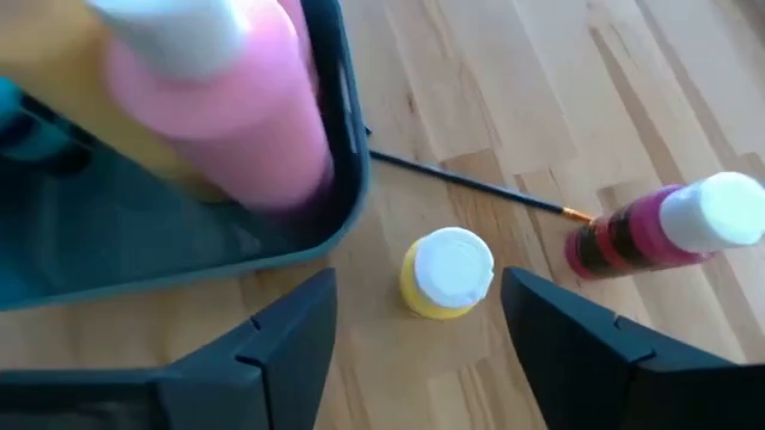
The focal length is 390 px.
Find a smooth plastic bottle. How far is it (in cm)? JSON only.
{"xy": [208, 73], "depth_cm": 9.0}
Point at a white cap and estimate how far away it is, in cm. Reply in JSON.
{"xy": [452, 258], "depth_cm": 12.6}
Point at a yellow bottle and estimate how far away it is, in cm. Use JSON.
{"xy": [51, 31], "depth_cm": 10.0}
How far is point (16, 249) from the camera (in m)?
0.205
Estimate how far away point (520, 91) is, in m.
0.257
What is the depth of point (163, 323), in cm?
21.3
